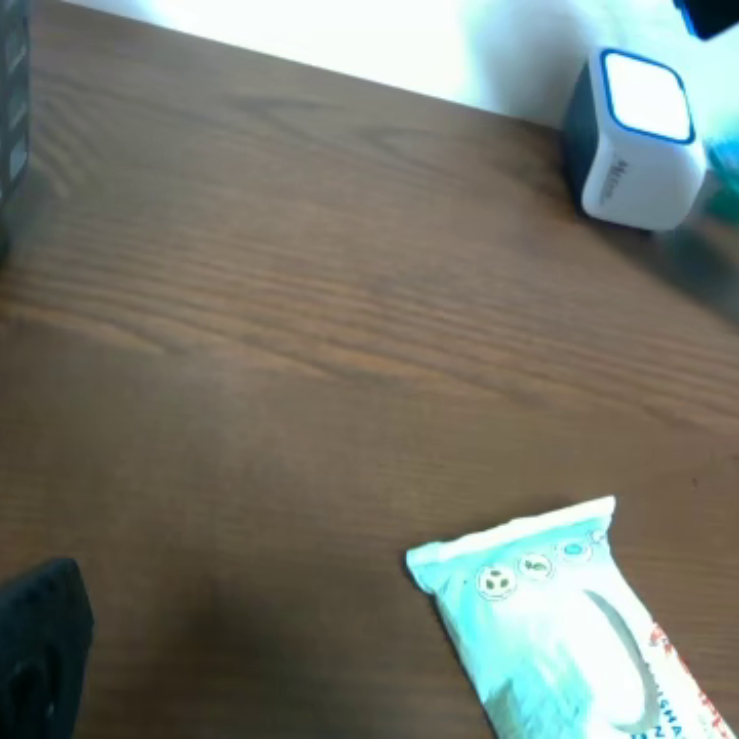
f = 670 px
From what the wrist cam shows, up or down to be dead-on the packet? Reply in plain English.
I'd say down.
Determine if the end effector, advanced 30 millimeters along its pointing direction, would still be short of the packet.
yes
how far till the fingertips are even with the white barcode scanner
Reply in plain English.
406 millimeters in the pointing direction.
